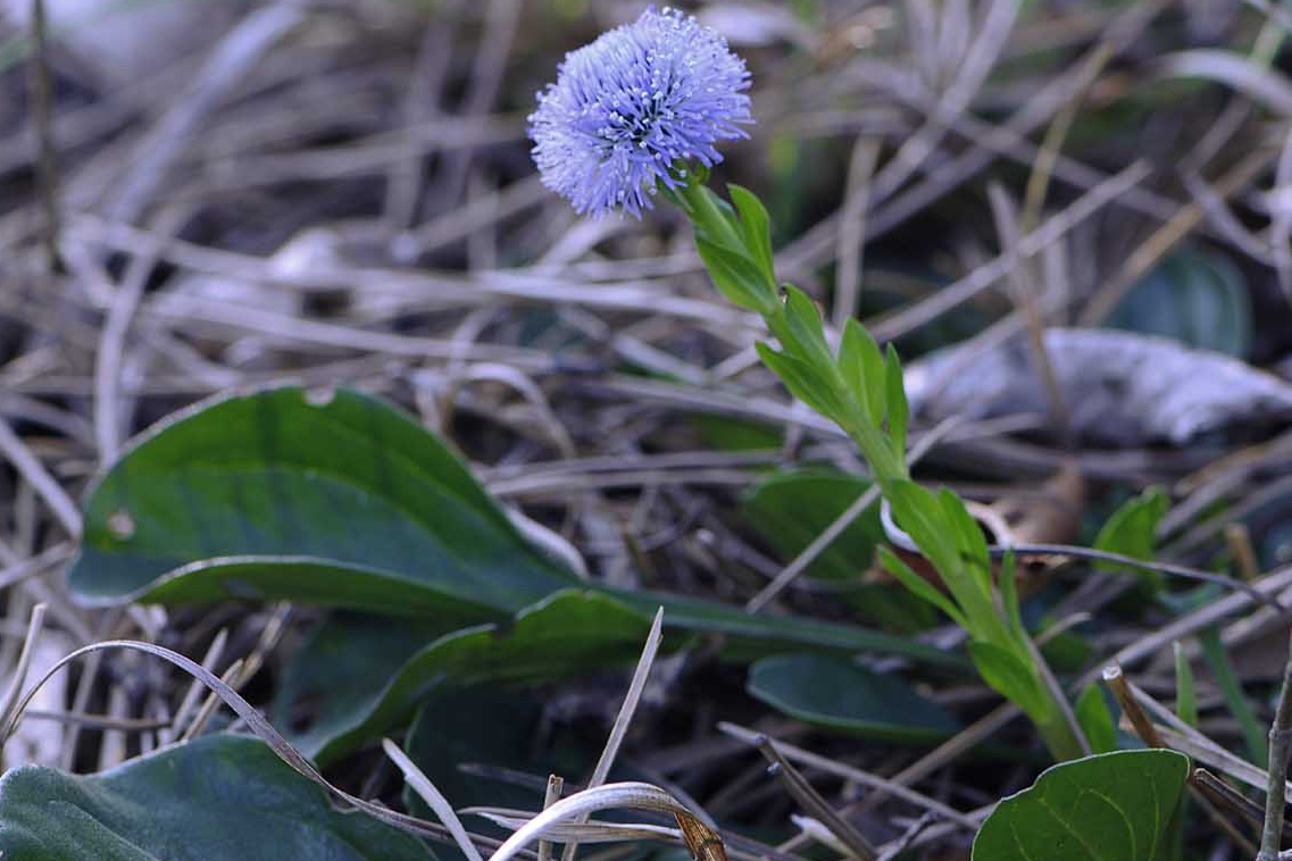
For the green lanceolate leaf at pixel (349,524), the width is 0.02 meters.
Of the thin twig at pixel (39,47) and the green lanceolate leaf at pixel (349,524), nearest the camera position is the green lanceolate leaf.
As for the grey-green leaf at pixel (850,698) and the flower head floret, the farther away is the grey-green leaf.
